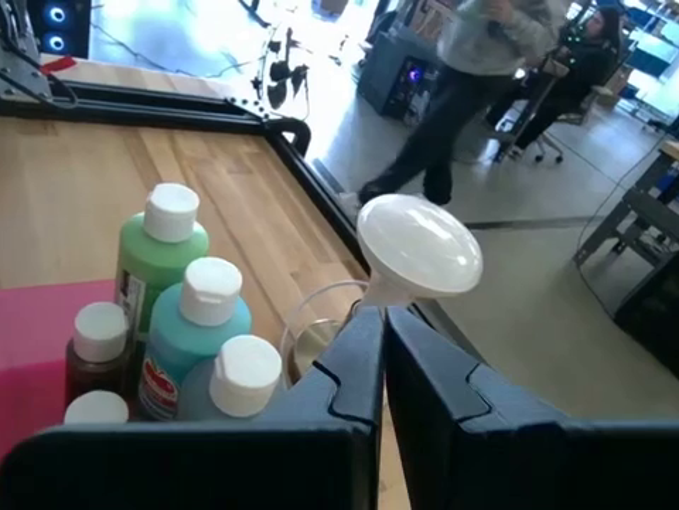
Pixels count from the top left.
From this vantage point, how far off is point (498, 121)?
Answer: 354.0 cm
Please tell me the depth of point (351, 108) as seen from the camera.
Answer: 349.1 cm
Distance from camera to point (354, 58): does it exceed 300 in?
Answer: Nope
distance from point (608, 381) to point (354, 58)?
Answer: 332.2 cm
